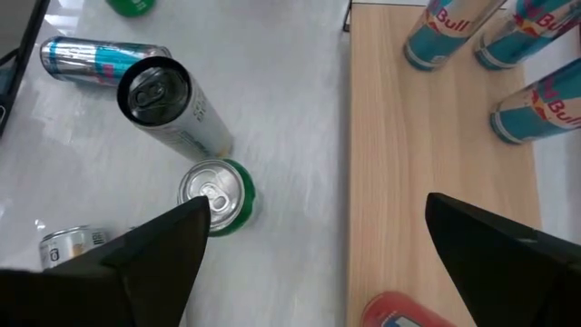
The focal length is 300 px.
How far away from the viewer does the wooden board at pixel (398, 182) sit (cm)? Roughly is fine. 31 centimeters.
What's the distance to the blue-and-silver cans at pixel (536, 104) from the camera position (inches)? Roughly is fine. 10 inches.
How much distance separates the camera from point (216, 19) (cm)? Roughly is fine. 40 centimeters.
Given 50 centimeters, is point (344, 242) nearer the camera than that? Yep.
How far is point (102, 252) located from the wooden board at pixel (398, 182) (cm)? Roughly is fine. 29 centimeters.
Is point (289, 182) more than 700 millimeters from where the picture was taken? Nope.
